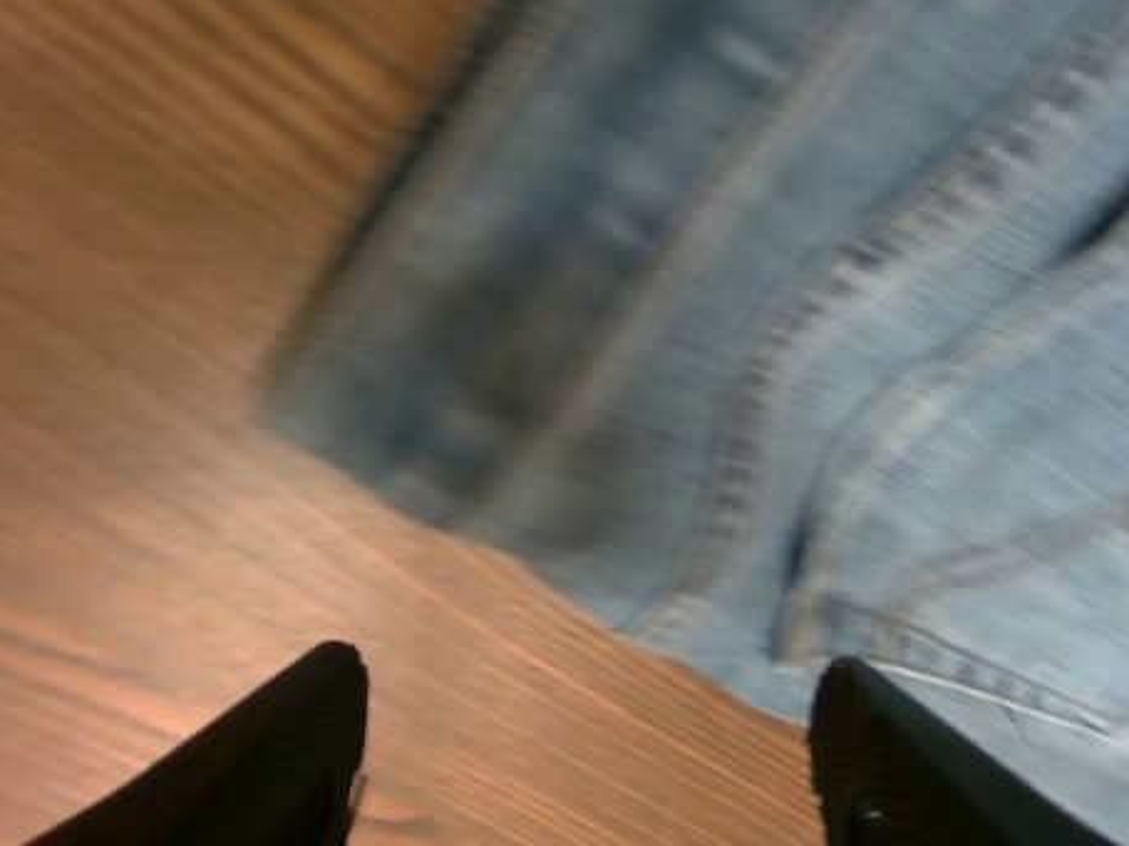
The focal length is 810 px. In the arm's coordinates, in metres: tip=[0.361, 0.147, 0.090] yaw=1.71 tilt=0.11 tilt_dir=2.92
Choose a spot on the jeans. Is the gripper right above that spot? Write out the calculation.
Jeans: pixel (844, 323)
Spot straight below the gripper: (575, 404)
Error right in the picture ≈ 0.053 m
Error up in the picture ≈ 0.024 m
Picture right, in the arm's axes = (cos(yaw), sin(yaw)) = (cos(1.71), sin(1.71)) = (-0.139, 0.990)
Picture up, in the arm's axes = (-sin(yaw), cos(yaw)) = (-0.990, -0.139)
Move = error right * picture right + error up * picture up = 0.053 * (-0.139, 0.990) + 0.024 * (-0.990, -0.139) = (-0.031, 0.049) m
New position = tip + move = (0.361, 0.147) + (-0.031, 0.049) = (0.330, 0.196) m
Distance to move = sqrt((-0.031)^2 + 0.049^2) = 0.058 m
Lined up (within 0.02 m)? 0.058 >= 0.02, so no
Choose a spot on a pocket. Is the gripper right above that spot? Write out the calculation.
Pocket: pixel (1102, 494)
Spot straight below the gripper: (575, 404)
Error right in the picture ≈ 0.123 m
Error up in the picture ≈ -0.019 m
Picture right, in the arm's axes = (cos(yaw), sin(yaw)) = (cos(1.71), sin(1.71)) = (-0.139, 0.990)
Picture up, in the arm's axes = (-sin(yaw), cos(yaw)) = (-0.990, -0.139)
Move = error right * picture right + error up * picture up = 0.123 * (-0.139, 0.990) + (-0.019) * (-0.990, -0.139) = (0.002, 0.124) m
New position = tip + move = (0.361, 0.147) + (0.002, 0.124) = (0.363, 0.271) m
Distance to move = sqrt(0.002^2 + 0.124^2) = 0.124 m
Lined up (within 0.02 m)? 0.124 >= 0.02, so no
